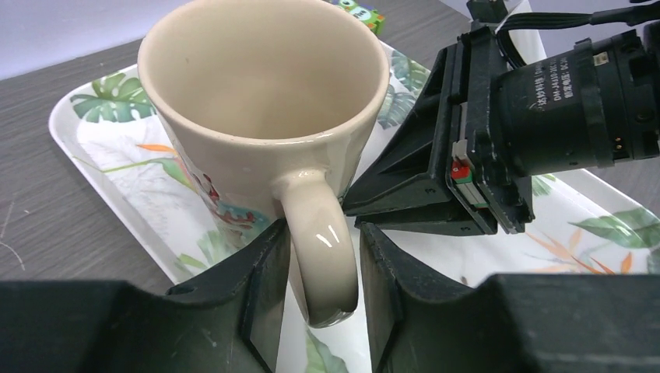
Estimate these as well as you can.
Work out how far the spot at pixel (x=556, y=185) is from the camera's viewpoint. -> 30.3 cm
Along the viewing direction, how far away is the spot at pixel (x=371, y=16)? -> 39.8 cm
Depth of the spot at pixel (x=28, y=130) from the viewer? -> 26.5 cm
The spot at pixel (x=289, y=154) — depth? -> 10.9 cm
